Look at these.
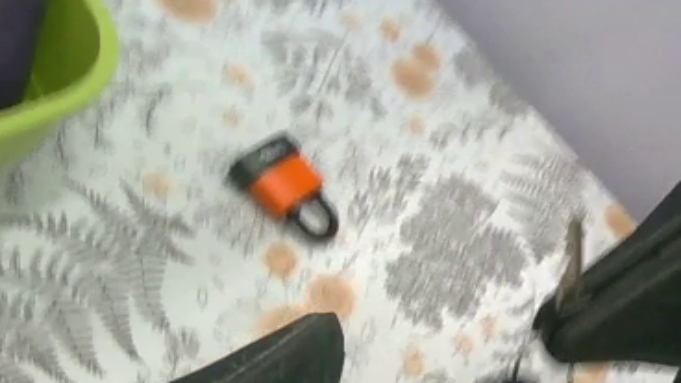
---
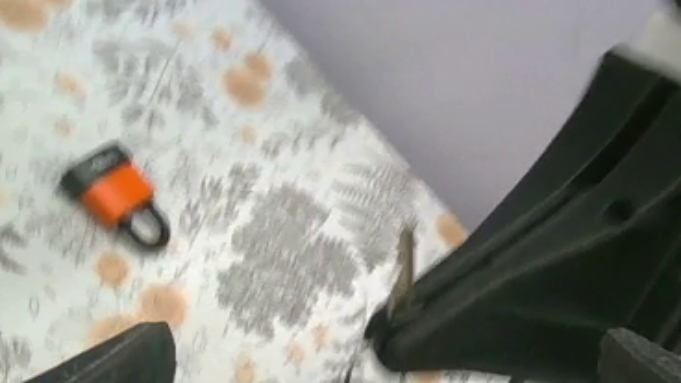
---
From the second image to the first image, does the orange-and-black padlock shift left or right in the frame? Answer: right
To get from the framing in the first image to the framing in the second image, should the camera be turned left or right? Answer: right
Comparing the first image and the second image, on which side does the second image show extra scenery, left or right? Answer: right
